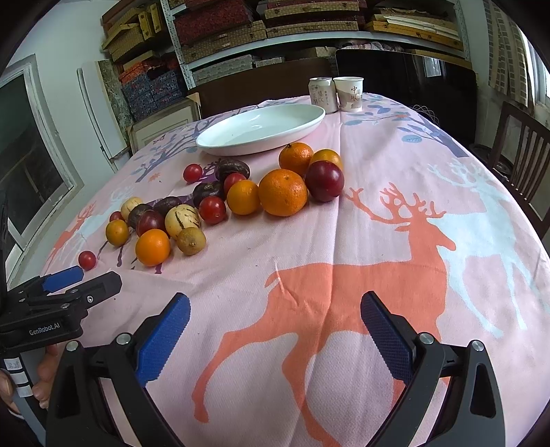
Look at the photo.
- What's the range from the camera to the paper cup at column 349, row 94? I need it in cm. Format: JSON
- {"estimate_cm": 40.1}
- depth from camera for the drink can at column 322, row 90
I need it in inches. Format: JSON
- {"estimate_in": 16.2}
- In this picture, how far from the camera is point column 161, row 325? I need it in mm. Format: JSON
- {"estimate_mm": 75}
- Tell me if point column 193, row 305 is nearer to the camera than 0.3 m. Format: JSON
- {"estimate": true}
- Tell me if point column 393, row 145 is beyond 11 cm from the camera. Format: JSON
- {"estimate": true}
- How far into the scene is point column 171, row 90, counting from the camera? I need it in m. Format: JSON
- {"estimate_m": 1.168}
